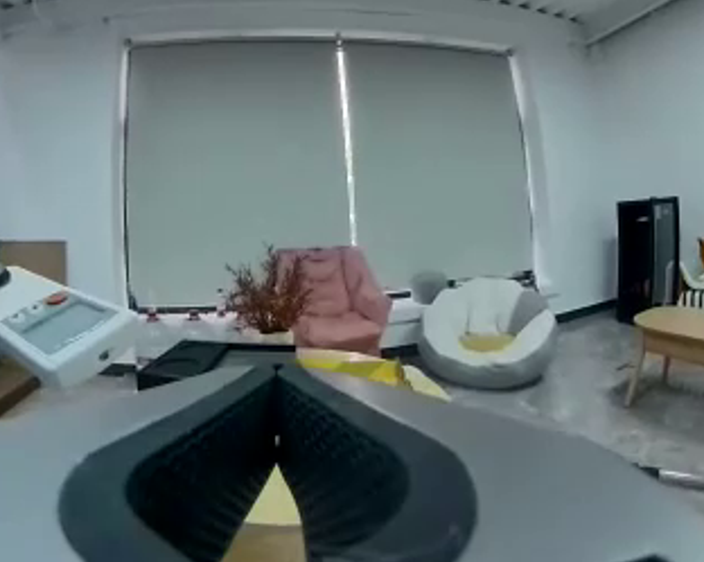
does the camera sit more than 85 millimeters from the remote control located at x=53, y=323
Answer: Yes
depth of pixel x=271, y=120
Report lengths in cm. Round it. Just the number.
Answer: 236
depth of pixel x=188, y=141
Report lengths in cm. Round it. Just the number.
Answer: 221
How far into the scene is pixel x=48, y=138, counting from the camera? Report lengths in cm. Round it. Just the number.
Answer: 174
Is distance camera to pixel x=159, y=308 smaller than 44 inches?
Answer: No
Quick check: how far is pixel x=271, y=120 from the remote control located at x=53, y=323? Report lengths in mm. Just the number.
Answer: 2575
